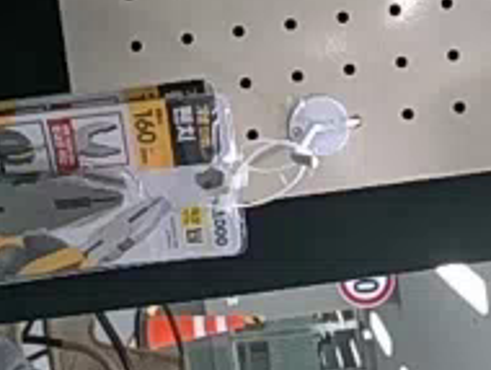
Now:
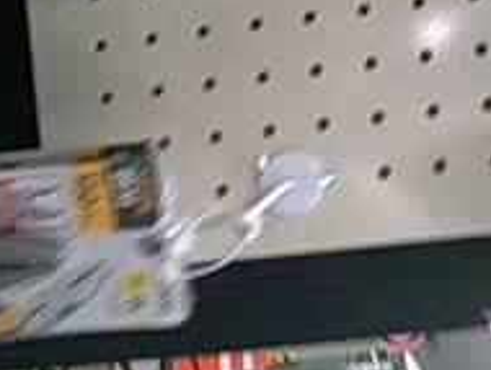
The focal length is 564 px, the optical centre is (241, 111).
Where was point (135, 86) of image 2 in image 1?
[164, 34]
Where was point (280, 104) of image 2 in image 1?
[308, 50]
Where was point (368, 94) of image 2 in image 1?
[392, 40]
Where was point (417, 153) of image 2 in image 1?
[438, 96]
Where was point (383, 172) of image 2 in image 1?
[406, 114]
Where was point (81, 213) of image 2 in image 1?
[139, 150]
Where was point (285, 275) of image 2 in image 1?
[310, 216]
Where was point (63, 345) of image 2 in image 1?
[92, 291]
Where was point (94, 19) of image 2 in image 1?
out of view
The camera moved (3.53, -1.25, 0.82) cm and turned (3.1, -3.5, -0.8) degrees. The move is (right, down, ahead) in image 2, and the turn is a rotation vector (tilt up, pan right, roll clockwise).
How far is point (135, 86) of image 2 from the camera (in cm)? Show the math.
In image 1: (164, 34)
Lens distortion: small
With the camera's turn undone = (164, 34) rotated by (-3.1, 3.5, 0.8) degrees = (200, 64)
Disparity in x = 200 − 135 = 65 px
Pixels from centre = 200 − 241 = -41 px
Depth = (focal length × move right − pixels from centre × move ahead) ÷ disparity = (564 × 3.53 − (-41) × 0.82) ÷ 65 = (1990.92 − (-33.62)) ÷ 65 = 2024.54 ÷ 65 = 31.1 cm
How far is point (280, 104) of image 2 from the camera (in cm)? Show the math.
In image 1: (308, 50)
Lens distortion: small
With the camera's turn undone = (308, 50) rotated by (-3.1, 3.5, 0.8) degrees = (344, 81)
Disparity in x = 344 − 280 = 64 px
Pixels from centre = 344 − 241 = 103 px
Depth = (focal length × move right − pixels from centre × move ahead) ÷ disparity = (564 × 3.53 − 103 × 0.82) ÷ 64 = (1990.92 − 84.46) ÷ 64 = 1906.46 ÷ 64 = 29.8 cm
